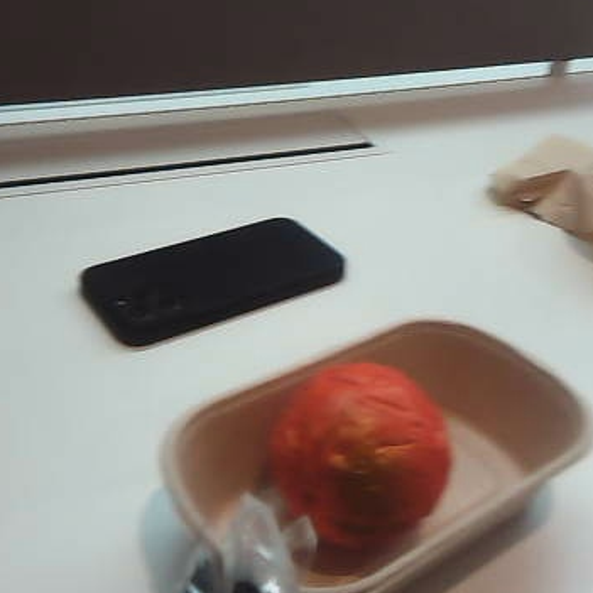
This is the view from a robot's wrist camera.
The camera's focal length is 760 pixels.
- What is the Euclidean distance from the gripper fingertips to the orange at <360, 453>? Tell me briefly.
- approx 202mm
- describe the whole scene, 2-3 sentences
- A black phone lies on a white tabletop, behind a brown rectangular tray with rounded corners. The tray has a round, shiny red-orange object in it, and part of a clear gripper shows at the bottom edge. A crumpled tan item sits at the right, and there's a dark panel along the back of the table.
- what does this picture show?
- A white table with a black phone, a brown tray holding a round red-orange object, and a crumpled tan item at the right edge.
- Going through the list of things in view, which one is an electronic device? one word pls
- Phone
